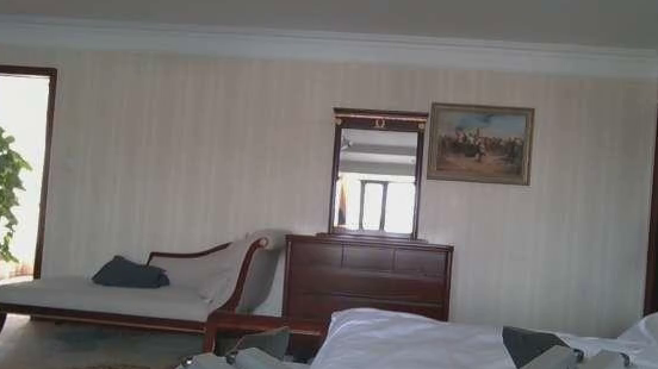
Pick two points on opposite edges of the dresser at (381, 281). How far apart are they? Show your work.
Actual size: about 114.1 cm
Opposite edges: (285, 276), (449, 285)
Size in the image = sqrt((449 - 285)^2 + (285 - 276)^2) = 164 px
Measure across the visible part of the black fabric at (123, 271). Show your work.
Actual size: about 45.6 cm
Opposite edges: (100, 270), (165, 274)
Size in the image = sqrt((165 - 100)^2 + (274 - 270)^2) = 65 px
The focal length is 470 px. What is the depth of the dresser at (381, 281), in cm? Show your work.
Depth = focal length * actual size / size in the image = 470 * 114.1 / 164 = 327.0 cm
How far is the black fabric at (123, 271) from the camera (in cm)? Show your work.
Depth = focal length * actual size / size in the image = 470 * 45.6 / 65 = 329.7 cm
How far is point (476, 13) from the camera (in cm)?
324.8
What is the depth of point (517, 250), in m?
3.699
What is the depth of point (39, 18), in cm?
381.3
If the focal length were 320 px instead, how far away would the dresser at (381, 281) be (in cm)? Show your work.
Depth = focal length * actual size / size in the image = 320 * 114.1 / 164 = 222.6 cm
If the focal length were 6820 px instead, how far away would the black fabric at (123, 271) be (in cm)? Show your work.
Depth = focal length * actual size / size in the image = 6820 * 45.6 / 65 = 4784.5 cm
